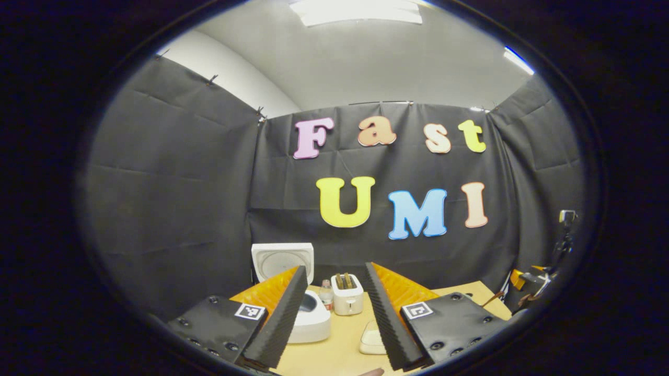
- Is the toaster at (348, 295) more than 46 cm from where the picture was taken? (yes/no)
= Yes.
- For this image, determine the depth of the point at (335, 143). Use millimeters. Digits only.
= 1138
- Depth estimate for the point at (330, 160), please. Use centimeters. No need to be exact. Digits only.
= 112
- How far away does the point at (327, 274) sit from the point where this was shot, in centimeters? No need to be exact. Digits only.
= 99
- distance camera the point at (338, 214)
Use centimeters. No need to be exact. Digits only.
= 102
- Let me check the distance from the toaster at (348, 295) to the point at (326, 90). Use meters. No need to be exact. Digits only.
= 3.41
